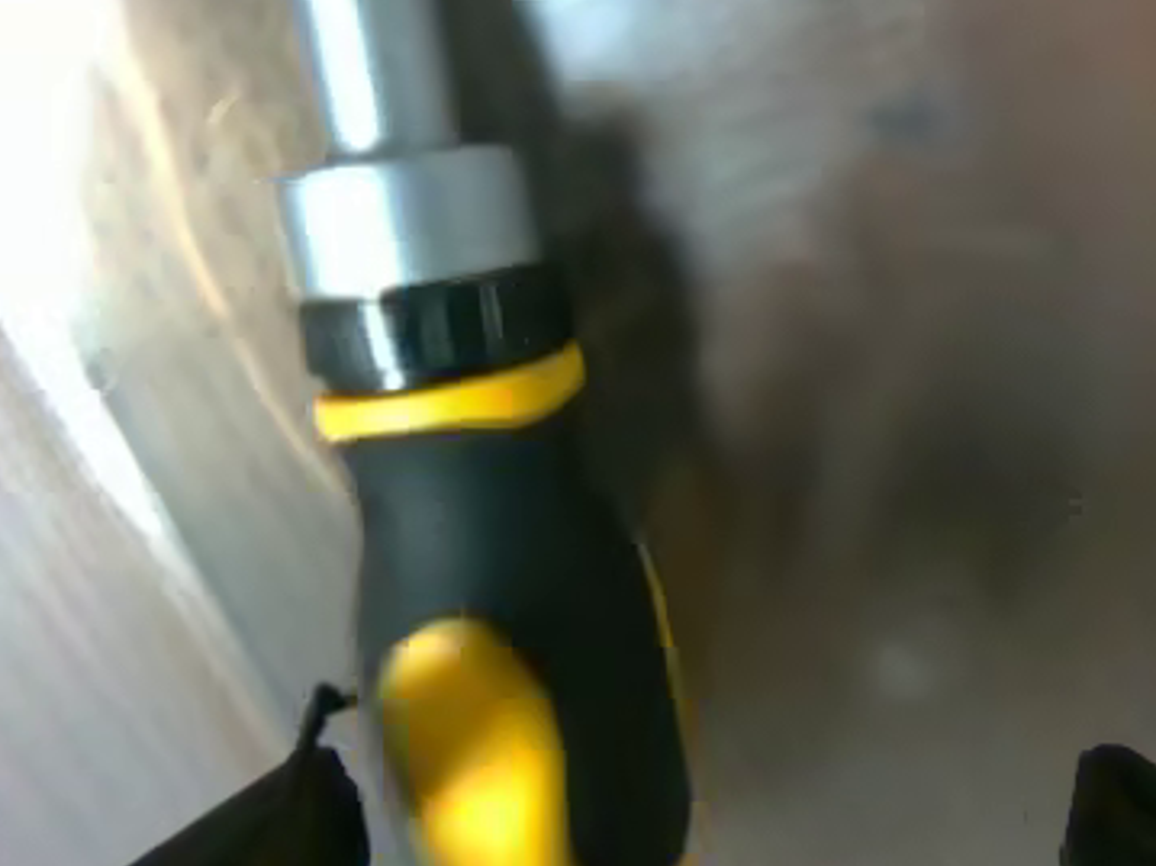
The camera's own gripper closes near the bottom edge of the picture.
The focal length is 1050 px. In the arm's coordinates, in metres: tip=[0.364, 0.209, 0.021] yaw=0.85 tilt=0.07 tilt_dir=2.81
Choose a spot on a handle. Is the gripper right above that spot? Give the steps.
Handle: pixel (510, 745)
Spot straight below the gripper: (716, 648)
Error right in the picture ≈ -0.017 m
Error up in the picture ≈ 0.009 m (measured in the arm's xy plane; from this camera angle, the point appears below the landing spot)
Picture right, in the arm's axes = (cos(yaw), sin(yaw)) = (cos(0.85), sin(0.85)) = (0.660, 0.751)
Picture up, in the arm's axes = (-sin(yaw), cos(yaw)) = (-0.751, 0.660)
Move = error right × picture right + error up × picture up = -0.017 × (0.660, 0.751) + 0.009 × (-0.751, 0.660) = (-0.018, -0.007) m
Target = tip + move = (0.364, 0.209) + (-0.018, -0.007) = (0.346, 0.202) m
Distance to move = √((-0.018)² + (-0.007)²) = 0.019 m
Lined up (within 0.02 m)? 0.019 < 0.02, so yes
